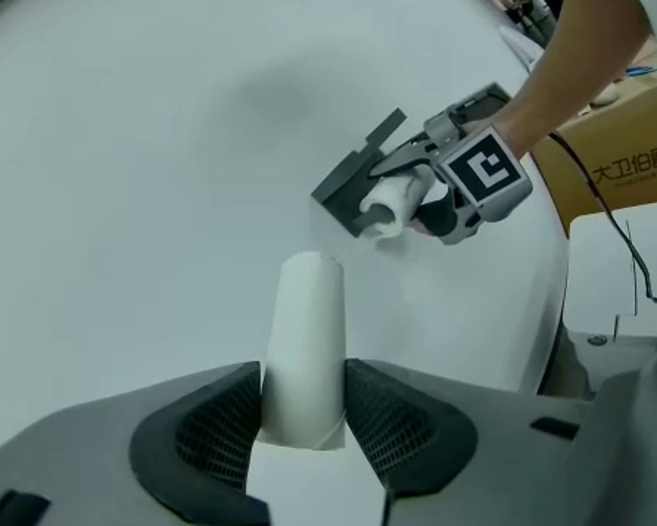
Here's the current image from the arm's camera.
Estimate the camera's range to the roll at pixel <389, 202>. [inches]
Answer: It's about 9.5 inches away.
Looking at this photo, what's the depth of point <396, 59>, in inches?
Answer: It's 17.9 inches away.
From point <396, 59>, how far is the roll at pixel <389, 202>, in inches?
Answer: Somewhere around 20.7 inches.
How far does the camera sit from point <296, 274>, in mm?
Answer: Its depth is about 112 millimetres.
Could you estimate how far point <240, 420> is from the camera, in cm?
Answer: The camera is 7.2 centimetres from point <240, 420>.
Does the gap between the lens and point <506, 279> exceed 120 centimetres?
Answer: no
